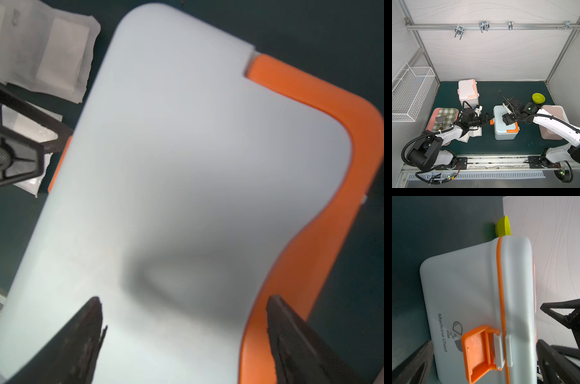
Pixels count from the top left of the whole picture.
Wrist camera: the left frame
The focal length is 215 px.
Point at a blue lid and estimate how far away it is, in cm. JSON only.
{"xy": [200, 166], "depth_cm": 11.1}
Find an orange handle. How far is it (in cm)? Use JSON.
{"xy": [368, 131], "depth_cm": 10.5}
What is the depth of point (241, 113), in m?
0.110
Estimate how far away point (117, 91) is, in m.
0.112
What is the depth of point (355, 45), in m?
0.252
